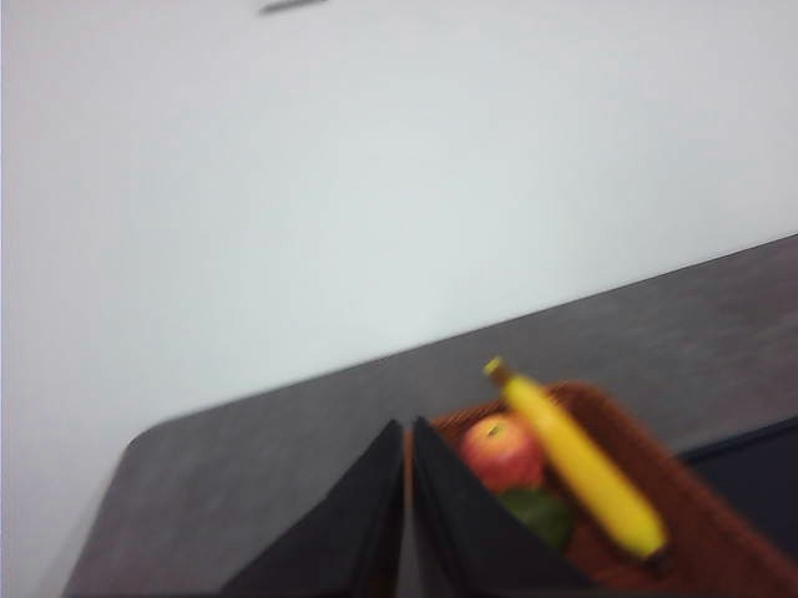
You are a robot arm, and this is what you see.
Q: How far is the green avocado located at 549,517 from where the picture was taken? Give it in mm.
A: I'd estimate 405 mm.
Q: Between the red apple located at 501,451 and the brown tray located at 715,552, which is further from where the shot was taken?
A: That's the red apple.
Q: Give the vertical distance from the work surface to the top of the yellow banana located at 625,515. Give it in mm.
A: It reaches 95 mm.
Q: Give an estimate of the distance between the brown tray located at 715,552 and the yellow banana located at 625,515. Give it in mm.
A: Just about 58 mm.
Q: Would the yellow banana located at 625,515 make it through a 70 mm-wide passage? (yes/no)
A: yes
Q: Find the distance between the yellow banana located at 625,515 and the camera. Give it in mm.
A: Somewhere near 399 mm.
